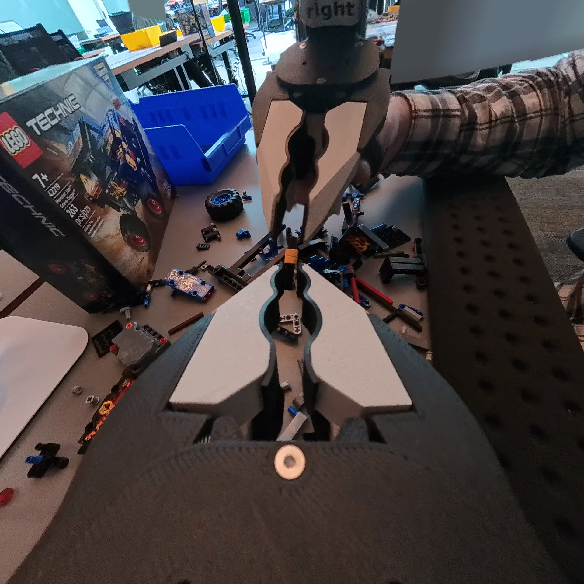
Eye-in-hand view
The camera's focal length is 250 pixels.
Depth reading at the point at 403,459? Answer: 49 mm.
Depth reading at the point at 104,109? Answer: 294 mm.
Depth reading at the point at 431,363? Answer: 195 mm.
Depth reading at the point at 427,99? Answer: 255 mm.
Depth reading at the point at 495,253? Answer: 234 mm.
Depth reading at the point at 333,37? Answer: 178 mm.
